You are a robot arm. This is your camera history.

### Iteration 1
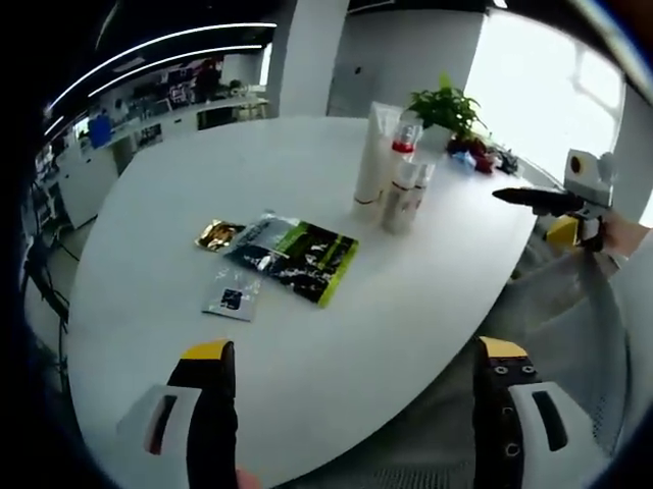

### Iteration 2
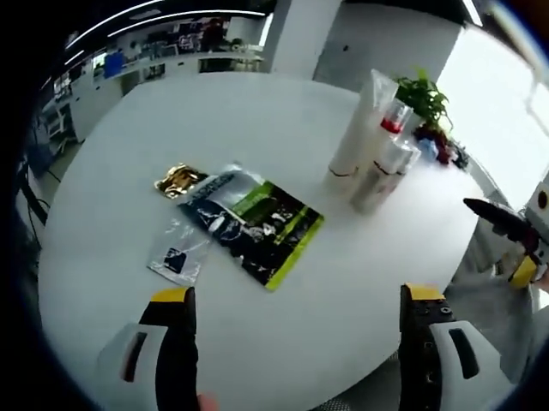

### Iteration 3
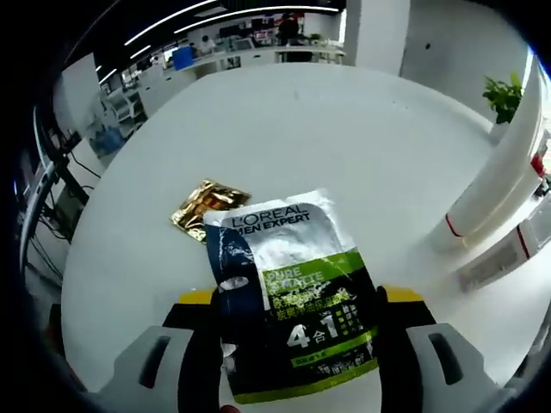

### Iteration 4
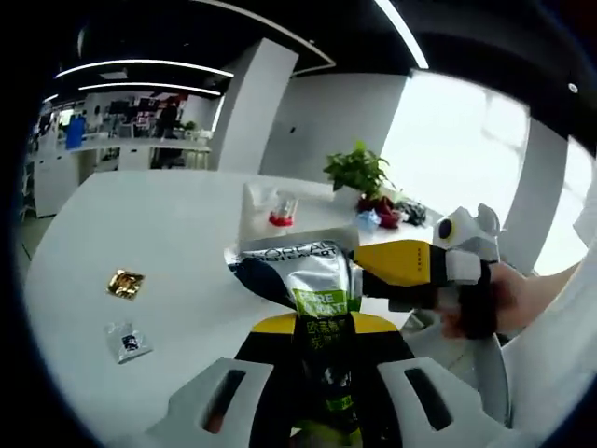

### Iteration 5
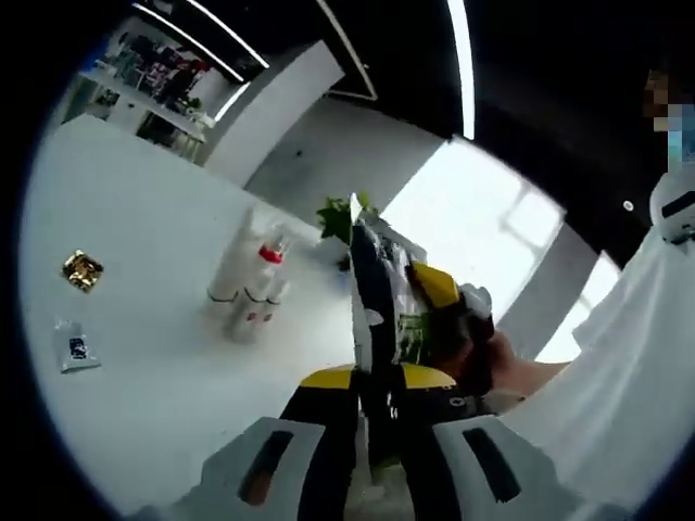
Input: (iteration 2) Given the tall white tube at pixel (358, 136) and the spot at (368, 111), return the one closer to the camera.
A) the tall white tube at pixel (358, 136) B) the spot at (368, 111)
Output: B)
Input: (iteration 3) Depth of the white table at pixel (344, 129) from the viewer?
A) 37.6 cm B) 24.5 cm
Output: B)
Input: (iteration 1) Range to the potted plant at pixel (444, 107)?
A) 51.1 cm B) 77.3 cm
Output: B)
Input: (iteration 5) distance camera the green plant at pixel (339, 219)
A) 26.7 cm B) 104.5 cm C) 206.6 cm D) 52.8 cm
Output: B)
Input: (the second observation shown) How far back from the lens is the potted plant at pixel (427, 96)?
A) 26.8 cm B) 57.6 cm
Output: B)
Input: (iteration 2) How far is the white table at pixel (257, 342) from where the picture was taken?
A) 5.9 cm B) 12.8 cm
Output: B)
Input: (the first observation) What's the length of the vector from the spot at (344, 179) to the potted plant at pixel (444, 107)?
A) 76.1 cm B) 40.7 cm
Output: A)
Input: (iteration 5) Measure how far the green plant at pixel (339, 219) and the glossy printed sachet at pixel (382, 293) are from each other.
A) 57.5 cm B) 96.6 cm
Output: B)
